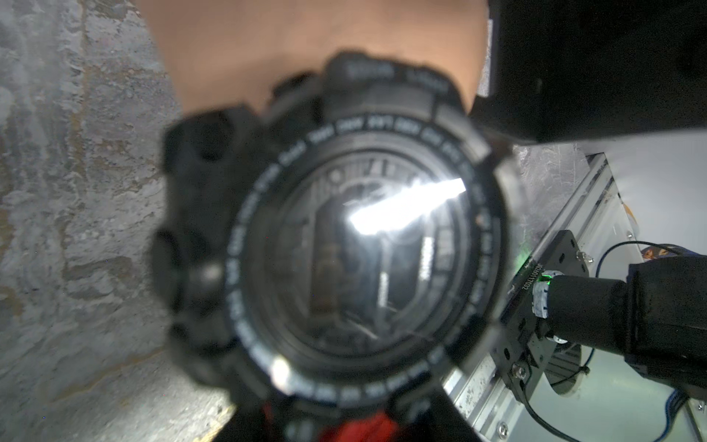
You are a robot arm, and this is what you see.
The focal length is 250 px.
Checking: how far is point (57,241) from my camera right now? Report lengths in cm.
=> 11.6 cm
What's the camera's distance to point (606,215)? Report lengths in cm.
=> 37.9 cm
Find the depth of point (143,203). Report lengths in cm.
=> 13.2 cm
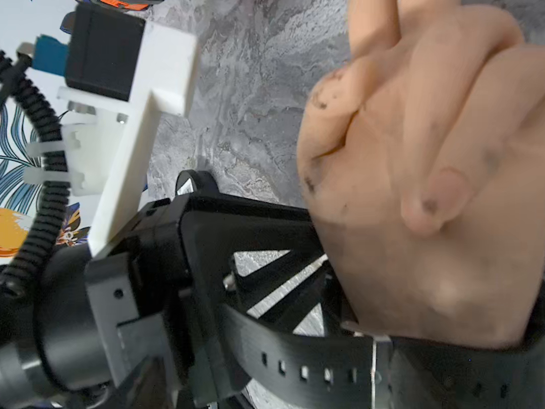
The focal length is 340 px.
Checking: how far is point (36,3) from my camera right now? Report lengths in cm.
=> 51.9 cm
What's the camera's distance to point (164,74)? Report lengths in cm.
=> 13.8 cm
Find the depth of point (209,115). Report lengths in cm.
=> 34.1 cm
